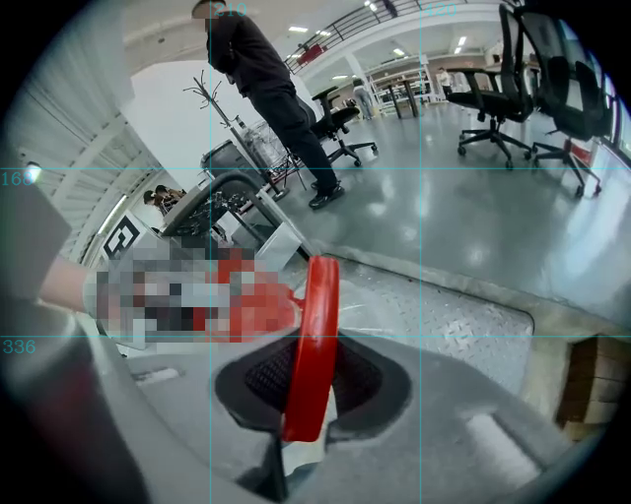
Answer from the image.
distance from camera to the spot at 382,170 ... 41.5 in.
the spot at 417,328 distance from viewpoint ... 17.9 in.
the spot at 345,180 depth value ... 47.4 in.
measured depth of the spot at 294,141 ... 30.2 in.
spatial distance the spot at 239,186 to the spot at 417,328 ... 42.3 in.
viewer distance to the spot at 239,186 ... 29.2 in.
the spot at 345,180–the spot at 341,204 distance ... 14.5 in.
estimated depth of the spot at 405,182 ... 32.6 in.
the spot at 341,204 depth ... 39.1 in.
